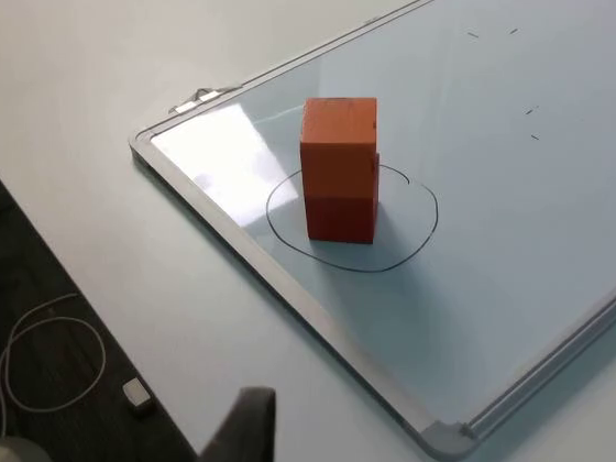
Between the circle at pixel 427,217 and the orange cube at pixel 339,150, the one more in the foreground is the orange cube.
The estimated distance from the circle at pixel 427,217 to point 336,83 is 19.9cm.
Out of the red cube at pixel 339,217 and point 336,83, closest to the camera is the red cube at pixel 339,217.
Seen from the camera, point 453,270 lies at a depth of 48.9cm.
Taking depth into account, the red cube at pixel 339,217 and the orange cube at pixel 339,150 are 6.5cm apart.
